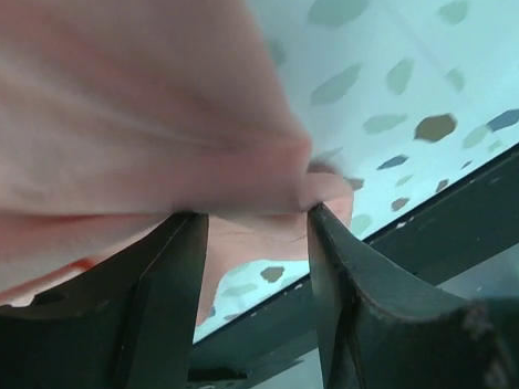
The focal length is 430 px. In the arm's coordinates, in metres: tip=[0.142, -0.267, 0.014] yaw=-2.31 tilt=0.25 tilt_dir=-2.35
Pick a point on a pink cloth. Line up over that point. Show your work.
Pink cloth: at (101, 96)
Going straight down, the gripper lands at: (255, 205)
Error right in the picture ≈ -0.036 m
Error up in the picture ≈ 0.053 m
Picture right, in the arm's axes = (cos(yaw), sin(yaw)) = (cos(-2.31), sin(-2.31)) = (-0.674, -0.739)
Picture up, in the arm's axes = (-sin(yaw), cos(yaw)) = (0.739, -0.674)
Move = error right × picture right + error up × picture up = -0.036 × (-0.674, -0.739) + 0.053 × (0.739, -0.674) = (0.063, -0.009) m
Target = tip + move = (0.142, -0.267) + (0.063, -0.009) = (0.205, -0.276) m
Distance to move = √(0.063² + (-0.009)²) = 0.064 m
Lined up before moving (within 0.02 m)? 0.064 ≥ 0.02, so no
